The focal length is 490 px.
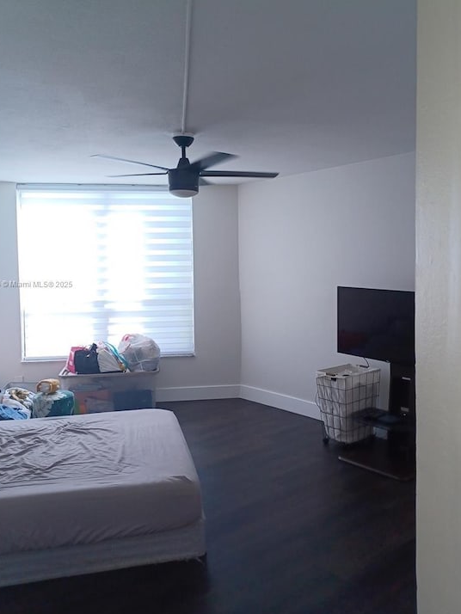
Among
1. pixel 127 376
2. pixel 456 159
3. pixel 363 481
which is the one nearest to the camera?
pixel 456 159

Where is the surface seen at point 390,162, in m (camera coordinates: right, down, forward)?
(1.43, -1.29, 4.32)

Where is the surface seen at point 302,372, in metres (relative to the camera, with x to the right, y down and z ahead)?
(0.78, 0.71, 5.36)

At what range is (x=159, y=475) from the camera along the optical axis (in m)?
2.84

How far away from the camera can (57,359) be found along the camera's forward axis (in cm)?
572

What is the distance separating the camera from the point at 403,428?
3.91 meters

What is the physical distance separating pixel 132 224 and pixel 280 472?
330cm

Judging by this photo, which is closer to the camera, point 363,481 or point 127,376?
point 363,481

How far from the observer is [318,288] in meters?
5.12

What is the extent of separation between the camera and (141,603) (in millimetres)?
2507

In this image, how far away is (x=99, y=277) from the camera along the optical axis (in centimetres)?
576

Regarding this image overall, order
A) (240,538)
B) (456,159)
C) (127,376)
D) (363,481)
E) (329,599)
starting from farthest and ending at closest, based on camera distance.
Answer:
(127,376) → (363,481) → (240,538) → (329,599) → (456,159)

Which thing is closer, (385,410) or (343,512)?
(343,512)

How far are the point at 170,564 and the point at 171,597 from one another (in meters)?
0.28

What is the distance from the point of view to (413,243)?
166 inches

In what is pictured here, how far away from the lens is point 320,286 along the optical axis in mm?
5101

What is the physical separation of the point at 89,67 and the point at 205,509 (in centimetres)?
280

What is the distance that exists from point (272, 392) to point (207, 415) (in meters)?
0.81

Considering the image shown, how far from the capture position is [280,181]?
540cm

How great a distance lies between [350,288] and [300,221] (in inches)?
46.9

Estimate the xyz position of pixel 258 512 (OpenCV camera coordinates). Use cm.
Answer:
(19, 137, 337)

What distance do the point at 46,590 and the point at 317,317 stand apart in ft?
11.2

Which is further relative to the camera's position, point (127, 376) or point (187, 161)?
point (127, 376)
